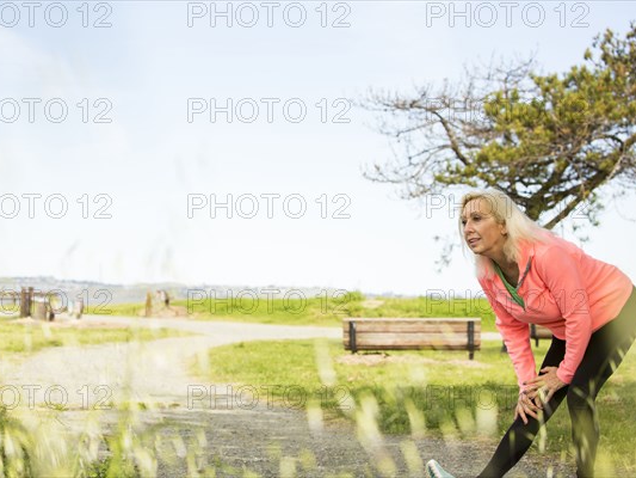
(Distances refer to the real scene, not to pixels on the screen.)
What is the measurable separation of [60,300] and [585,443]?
3.03 m

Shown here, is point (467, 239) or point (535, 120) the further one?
point (535, 120)

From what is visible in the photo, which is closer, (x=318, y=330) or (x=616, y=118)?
(x=616, y=118)

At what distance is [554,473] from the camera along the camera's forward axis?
20.9ft

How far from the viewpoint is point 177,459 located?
6580 mm

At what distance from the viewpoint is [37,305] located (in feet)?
69.7

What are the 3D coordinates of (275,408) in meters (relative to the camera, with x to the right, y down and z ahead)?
(-0.58, 2.29, 10.17)

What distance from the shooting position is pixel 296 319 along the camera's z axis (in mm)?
28006

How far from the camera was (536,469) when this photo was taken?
655cm

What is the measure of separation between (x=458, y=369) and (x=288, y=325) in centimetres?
1225

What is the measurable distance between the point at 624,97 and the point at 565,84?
0.80 meters

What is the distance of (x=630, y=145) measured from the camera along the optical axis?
10755 millimetres

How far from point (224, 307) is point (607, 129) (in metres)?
22.2

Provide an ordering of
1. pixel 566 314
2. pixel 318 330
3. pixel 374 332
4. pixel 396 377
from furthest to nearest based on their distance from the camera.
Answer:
1. pixel 318 330
2. pixel 374 332
3. pixel 396 377
4. pixel 566 314

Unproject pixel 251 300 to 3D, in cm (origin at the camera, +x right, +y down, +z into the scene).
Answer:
(-295, 271, 3301)

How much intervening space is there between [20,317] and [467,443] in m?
18.2

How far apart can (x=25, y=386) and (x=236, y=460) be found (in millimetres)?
4998

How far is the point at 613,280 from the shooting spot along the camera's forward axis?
4399mm

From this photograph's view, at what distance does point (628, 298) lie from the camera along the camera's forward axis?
4.40 m

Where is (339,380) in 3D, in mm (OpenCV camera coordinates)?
(355, 2339, 12415)

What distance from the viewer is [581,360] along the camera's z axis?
4298 mm

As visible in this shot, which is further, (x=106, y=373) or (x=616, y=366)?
(x=616, y=366)

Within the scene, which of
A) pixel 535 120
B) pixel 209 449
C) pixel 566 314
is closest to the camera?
pixel 566 314
